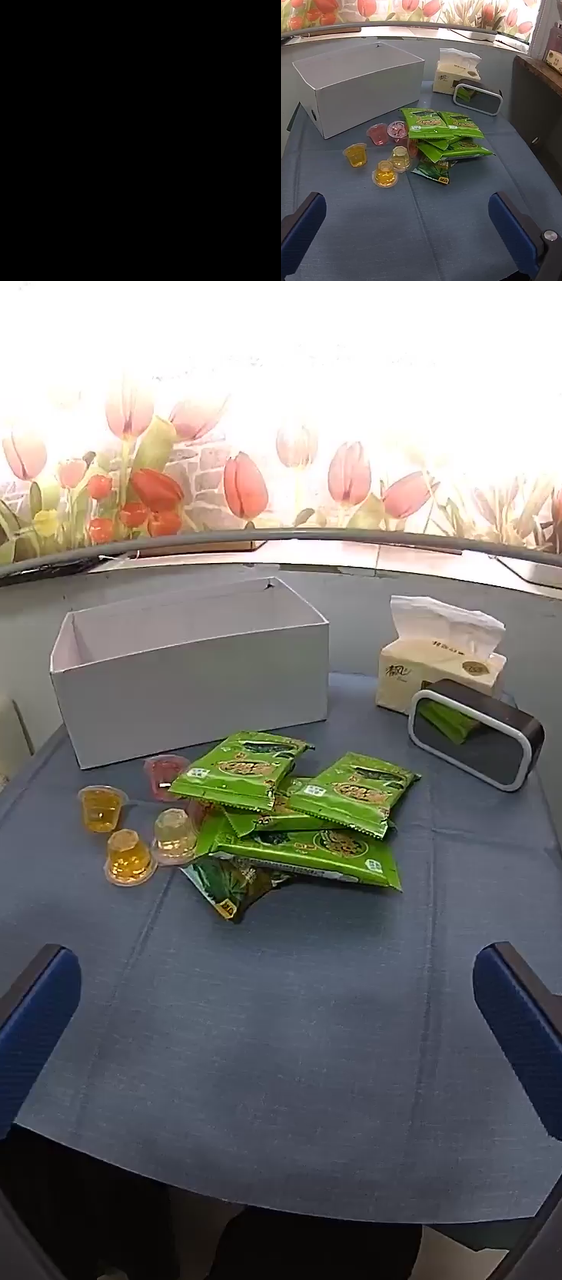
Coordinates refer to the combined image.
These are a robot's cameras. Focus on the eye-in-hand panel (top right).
Q1. closest to cam between the pile stand yellow jelly cups at (355, 154) and the blue-covered tabletop at (380, 235)?
A1. the blue-covered tabletop

Q2. To grasp the pile stand yellow jelly cups at (355, 154), what opening width is needed? Roughly is fine.
A2. 4 cm

